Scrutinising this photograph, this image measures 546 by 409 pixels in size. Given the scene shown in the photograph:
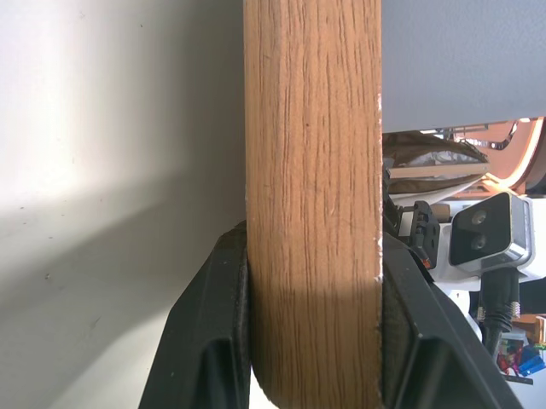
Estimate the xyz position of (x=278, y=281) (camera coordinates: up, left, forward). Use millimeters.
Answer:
(-15, -1, 66)

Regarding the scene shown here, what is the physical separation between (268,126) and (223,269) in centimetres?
3.0

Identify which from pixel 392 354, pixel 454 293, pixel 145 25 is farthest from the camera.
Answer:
pixel 454 293

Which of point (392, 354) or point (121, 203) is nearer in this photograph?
point (392, 354)

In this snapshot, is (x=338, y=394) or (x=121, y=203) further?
(x=121, y=203)

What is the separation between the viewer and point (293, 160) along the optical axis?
0.064m

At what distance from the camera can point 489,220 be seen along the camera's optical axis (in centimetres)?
18.7

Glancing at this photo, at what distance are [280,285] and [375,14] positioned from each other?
0.056m

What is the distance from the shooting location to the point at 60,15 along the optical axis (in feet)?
0.260

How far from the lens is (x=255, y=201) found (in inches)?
2.70

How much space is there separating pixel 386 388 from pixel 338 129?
5.0 centimetres

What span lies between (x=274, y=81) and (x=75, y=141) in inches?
2.12

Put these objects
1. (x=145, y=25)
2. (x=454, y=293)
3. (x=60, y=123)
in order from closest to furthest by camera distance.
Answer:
(x=60, y=123) < (x=145, y=25) < (x=454, y=293)

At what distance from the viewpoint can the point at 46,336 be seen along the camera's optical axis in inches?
3.03

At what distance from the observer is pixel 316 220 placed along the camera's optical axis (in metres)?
0.063

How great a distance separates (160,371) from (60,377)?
0.135 ft

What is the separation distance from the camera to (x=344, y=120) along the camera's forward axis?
0.063m

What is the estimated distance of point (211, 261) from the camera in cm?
7.4

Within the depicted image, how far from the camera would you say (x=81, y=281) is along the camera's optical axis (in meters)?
0.084

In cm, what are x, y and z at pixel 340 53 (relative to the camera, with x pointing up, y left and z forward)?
(2.9, -1.3, 6.4)

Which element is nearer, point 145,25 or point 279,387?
point 279,387

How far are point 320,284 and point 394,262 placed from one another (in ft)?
0.060

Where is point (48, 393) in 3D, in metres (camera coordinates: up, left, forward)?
(-0.044, 0.052, 0.077)
